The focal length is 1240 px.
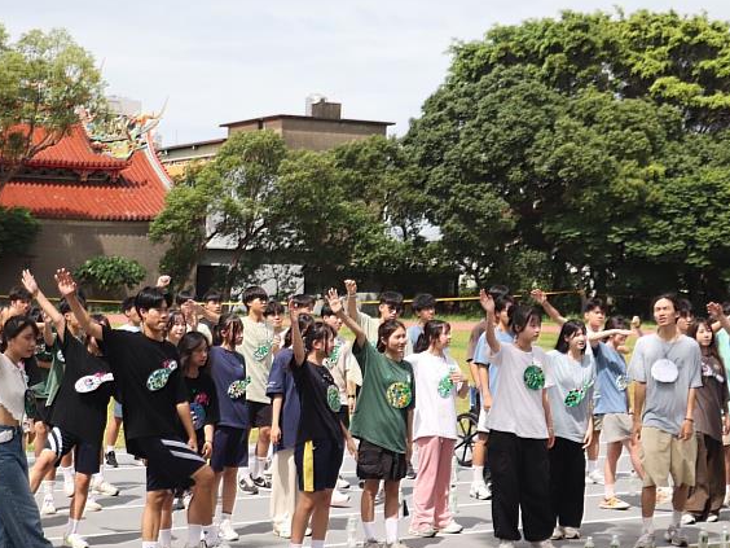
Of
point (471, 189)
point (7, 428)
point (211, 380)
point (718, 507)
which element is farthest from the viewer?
point (471, 189)

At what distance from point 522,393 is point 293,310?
2015 millimetres

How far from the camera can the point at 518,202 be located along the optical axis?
44675 mm

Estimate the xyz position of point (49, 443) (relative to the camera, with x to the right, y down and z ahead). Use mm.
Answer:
(-2811, 1513, 10983)

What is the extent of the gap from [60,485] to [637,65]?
128ft

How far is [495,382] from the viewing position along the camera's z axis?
33.1 feet

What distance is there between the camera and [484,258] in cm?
4462

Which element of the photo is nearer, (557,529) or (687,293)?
(557,529)

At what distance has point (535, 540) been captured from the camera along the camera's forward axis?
33.0ft

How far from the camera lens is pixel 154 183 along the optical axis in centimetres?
4695

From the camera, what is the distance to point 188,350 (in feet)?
31.3

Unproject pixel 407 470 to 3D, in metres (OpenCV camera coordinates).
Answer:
(0.34, 1.58, 10.02)

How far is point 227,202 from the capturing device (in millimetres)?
42135

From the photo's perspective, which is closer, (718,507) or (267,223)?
(718,507)

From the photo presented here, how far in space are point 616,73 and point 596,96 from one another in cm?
542

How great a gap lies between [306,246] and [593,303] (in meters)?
31.4

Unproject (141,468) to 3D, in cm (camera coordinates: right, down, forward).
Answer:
(-269, 234, 1486)

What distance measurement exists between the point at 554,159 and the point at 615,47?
332 inches

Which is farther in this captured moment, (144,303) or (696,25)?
(696,25)

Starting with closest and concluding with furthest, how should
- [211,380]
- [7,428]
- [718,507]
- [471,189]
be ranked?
[7,428], [211,380], [718,507], [471,189]

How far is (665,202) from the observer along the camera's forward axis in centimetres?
4451

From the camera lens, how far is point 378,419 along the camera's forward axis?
9860mm

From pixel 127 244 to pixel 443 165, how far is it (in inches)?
466
